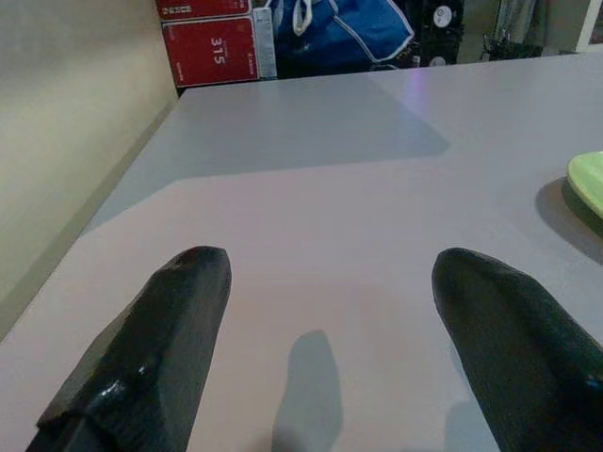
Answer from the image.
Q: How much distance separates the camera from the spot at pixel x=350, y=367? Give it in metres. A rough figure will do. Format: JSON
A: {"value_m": 0.16}
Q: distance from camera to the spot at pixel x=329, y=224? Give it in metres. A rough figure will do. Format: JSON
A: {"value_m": 0.25}
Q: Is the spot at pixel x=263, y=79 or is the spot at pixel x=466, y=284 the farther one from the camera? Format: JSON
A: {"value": "spot at pixel x=263, y=79"}
